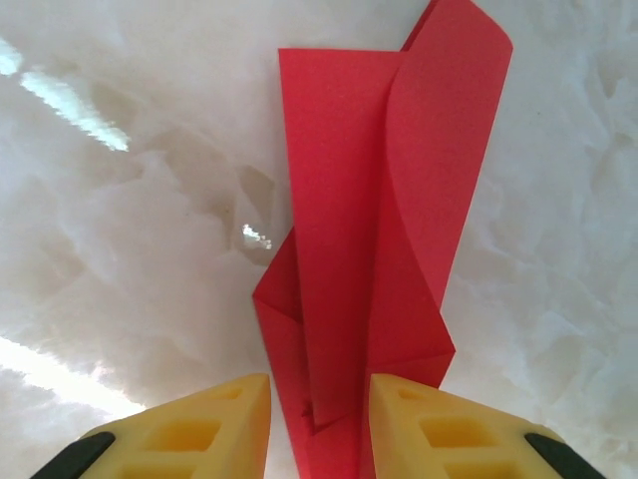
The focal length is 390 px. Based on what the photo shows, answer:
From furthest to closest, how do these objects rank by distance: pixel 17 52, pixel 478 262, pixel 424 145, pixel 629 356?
pixel 629 356 → pixel 478 262 → pixel 424 145 → pixel 17 52

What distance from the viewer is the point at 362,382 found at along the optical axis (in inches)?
4.14

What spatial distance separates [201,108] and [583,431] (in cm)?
17.6

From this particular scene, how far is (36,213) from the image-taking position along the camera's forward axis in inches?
3.31

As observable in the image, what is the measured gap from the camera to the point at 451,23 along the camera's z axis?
0.099 metres

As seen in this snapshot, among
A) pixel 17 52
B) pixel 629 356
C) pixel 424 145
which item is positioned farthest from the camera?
pixel 629 356

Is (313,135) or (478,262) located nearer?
(313,135)

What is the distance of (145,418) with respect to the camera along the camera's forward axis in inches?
2.69

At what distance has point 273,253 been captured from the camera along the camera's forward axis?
0.101m

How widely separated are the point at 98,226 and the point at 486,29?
0.109 m

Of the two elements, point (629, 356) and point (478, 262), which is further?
point (629, 356)

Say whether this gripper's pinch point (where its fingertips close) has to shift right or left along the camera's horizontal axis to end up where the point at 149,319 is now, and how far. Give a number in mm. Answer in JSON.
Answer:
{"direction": "left", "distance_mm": 42}

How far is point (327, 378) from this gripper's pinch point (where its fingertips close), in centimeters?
1.1

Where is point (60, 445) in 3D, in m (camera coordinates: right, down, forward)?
(-0.063, 0.049, 0.095)

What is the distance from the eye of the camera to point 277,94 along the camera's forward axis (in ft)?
0.308

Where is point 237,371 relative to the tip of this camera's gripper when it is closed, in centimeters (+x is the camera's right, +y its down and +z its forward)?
(-2.2, -0.1, 1.1)

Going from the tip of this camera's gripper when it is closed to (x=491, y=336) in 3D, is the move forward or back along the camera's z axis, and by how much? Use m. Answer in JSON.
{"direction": "forward", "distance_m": 0.034}

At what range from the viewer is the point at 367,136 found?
95 millimetres

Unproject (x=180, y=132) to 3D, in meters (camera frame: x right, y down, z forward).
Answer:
(-0.032, -0.026, 0.089)

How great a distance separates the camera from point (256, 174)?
0.096 m

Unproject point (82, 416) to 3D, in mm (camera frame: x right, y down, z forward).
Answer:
(-58, 42, 95)

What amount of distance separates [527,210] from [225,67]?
98 millimetres

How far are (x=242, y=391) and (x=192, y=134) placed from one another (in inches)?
2.28

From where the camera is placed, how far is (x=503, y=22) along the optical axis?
108mm

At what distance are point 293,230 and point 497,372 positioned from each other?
8.7cm

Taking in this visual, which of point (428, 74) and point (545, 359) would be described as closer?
point (428, 74)
